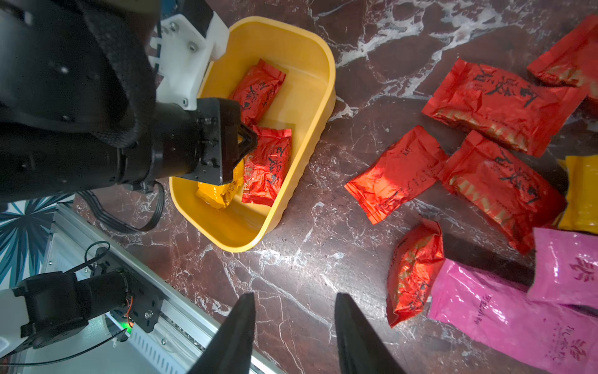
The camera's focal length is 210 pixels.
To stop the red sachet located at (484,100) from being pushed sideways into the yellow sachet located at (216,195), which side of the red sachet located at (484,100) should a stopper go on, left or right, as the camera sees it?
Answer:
Left.
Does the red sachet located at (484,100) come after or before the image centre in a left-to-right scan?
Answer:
After.
